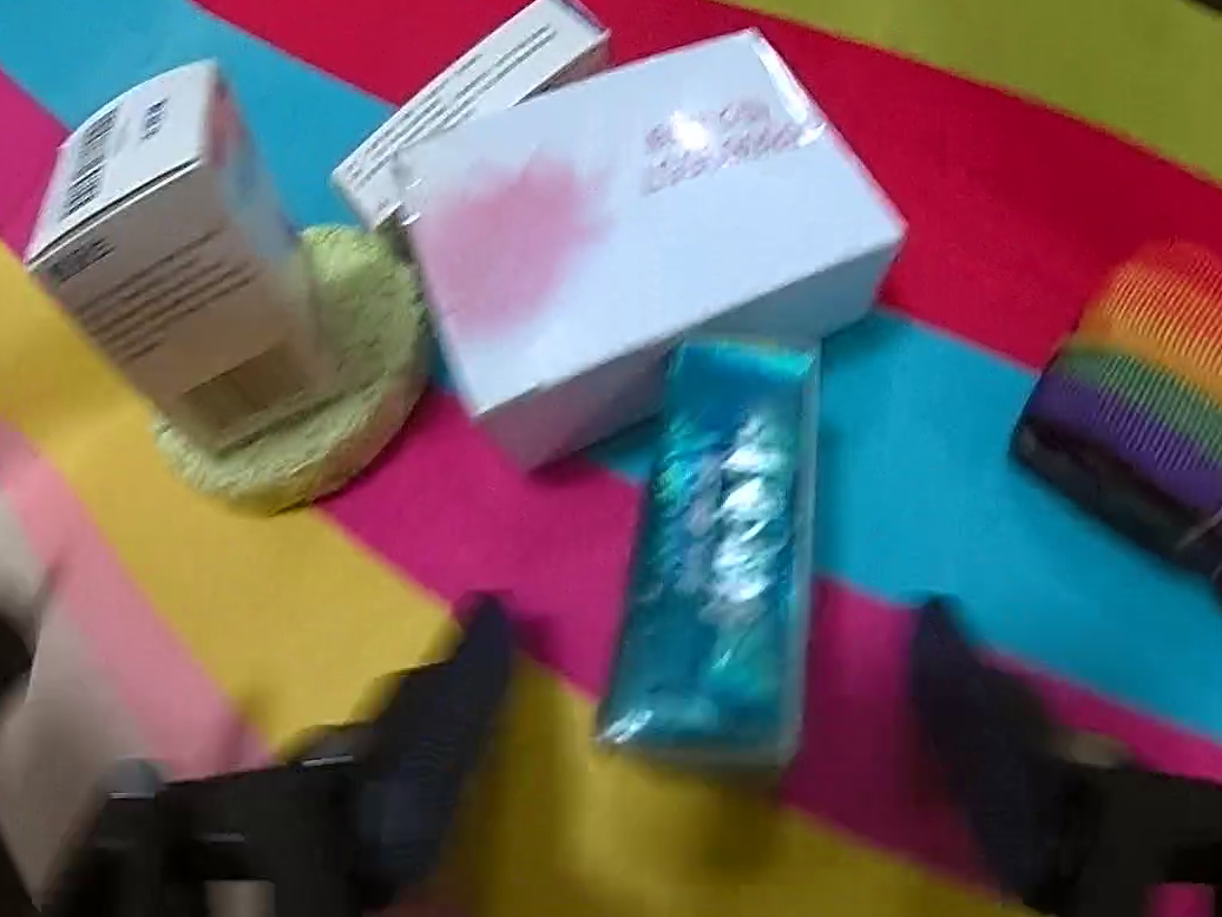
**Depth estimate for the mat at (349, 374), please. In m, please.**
Looks like 0.142 meters.

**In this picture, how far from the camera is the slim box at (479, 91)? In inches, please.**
Estimated at 5.9 inches.

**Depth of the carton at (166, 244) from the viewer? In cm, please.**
9.2 centimeters or so.

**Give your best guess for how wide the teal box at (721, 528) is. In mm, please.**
25 millimeters

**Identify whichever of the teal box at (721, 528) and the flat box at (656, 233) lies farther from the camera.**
The flat box is the farther one.

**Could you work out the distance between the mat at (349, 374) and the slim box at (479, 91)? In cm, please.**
It's about 7.1 centimeters.

